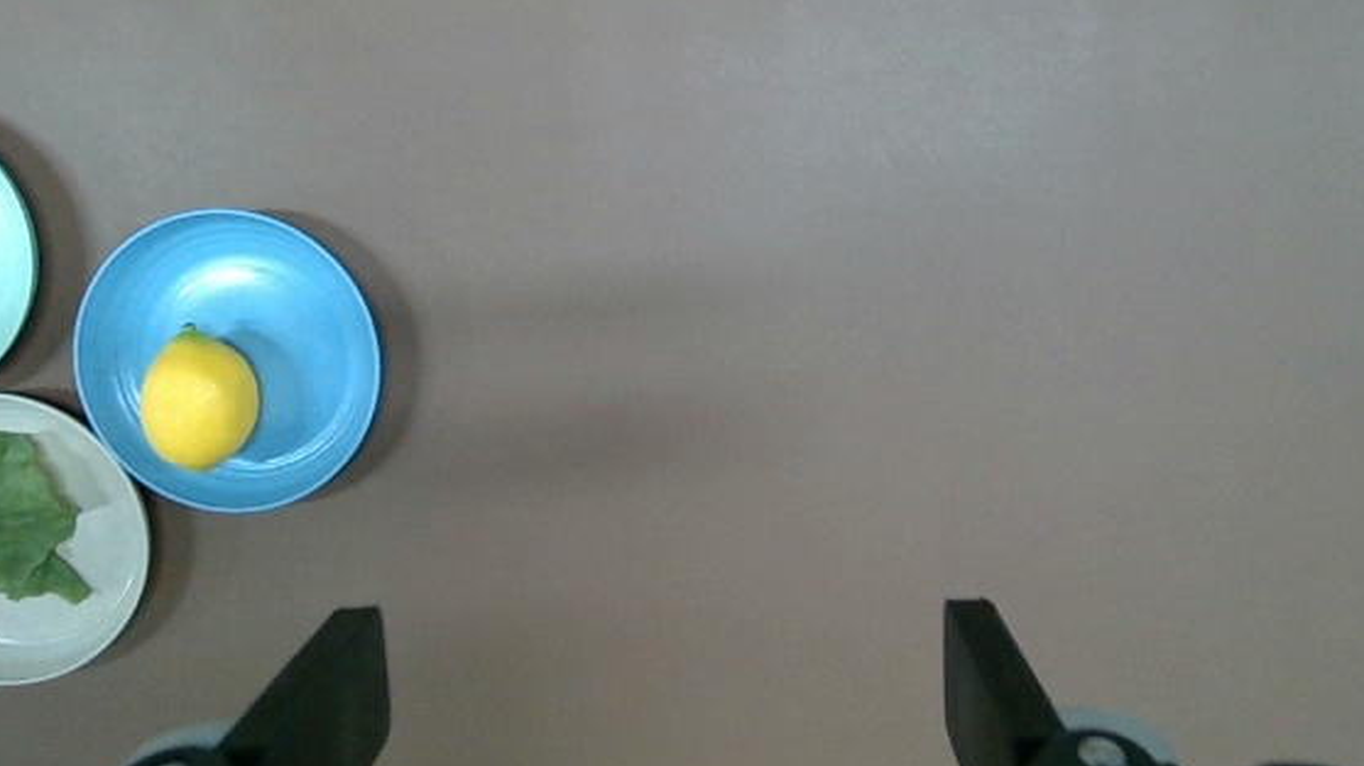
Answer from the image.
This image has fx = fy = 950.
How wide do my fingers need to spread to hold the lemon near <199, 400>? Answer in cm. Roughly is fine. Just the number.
7
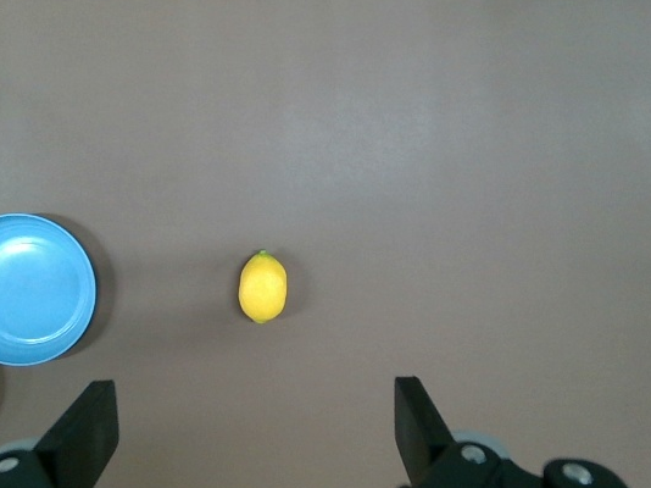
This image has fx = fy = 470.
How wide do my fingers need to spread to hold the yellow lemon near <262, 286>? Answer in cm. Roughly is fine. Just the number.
6
